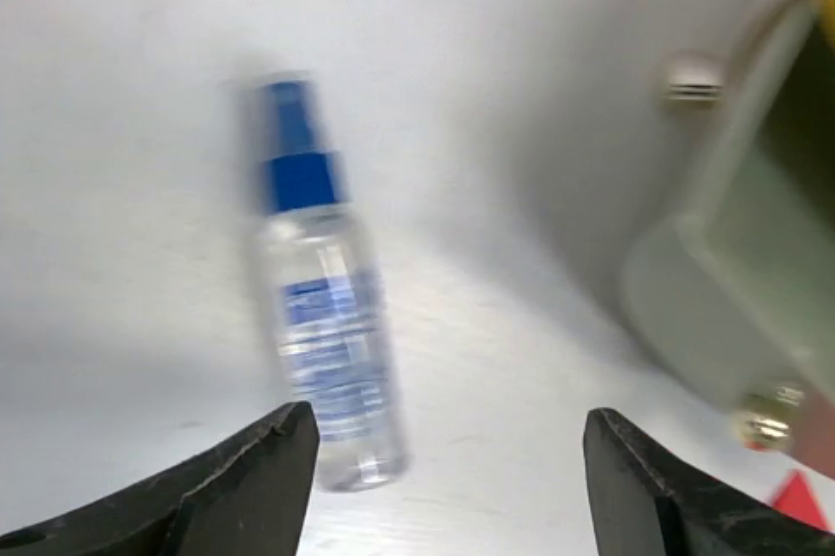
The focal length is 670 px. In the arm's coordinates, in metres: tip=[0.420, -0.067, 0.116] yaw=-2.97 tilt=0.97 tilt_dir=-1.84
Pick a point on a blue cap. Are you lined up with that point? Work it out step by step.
Blue cap: at (300, 168)
Where the gripper would land if it went straight down: (335, 390)
Error right in the picture ≈ -0.011 m
Error up in the picture ≈ 0.068 m
Picture right, in the arm's axes = (cos(yaw), sin(yaw)) = (cos(-2.97), sin(-2.97)) = (-0.985, -0.171)
Picture up, in the arm's axes = (-sin(yaw), cos(yaw)) = (0.171, -0.985)
Move = error right * picture right + error up * picture up = -0.011 * (-0.985, -0.171) + 0.068 * (0.171, -0.985) = (0.022, -0.065) m
New position = tip + move = (0.420, -0.067) + (0.022, -0.065) = (0.442, -0.132) m
Length of the move = sqrt(0.022^2 + (-0.065)^2) = 0.069 m
Lined up (within 0.02 m)? 0.069 >= 0.02, so no
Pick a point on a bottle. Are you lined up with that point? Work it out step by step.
Bottle: at (331, 320)
Where the gripper would land if it went straight down: (335, 390)
Error right in the picture ≈ -0.001 m
Error up in the picture ≈ 0.022 m
Picture right, in the arm's axes = (cos(yaw), sin(yaw)) = (cos(-2.97), sin(-2.97)) = (-0.985, -0.171)
Picture up, in the arm's axes = (-sin(yaw), cos(yaw)) = (0.171, -0.985)
Move = error right * picture right + error up * picture up = -0.001 * (-0.985, -0.171) + 0.022 * (0.171, -0.985) = (0.005, -0.021) m
New position = tip + move = (0.420, -0.067) + (0.005, -0.021) = (0.425, -0.088) m
Length of the move = sqrt(0.005^2 + (-0.021)^2) = 0.022 m
Lined up (within 0.02 m)? 0.022 >= 0.02, so no
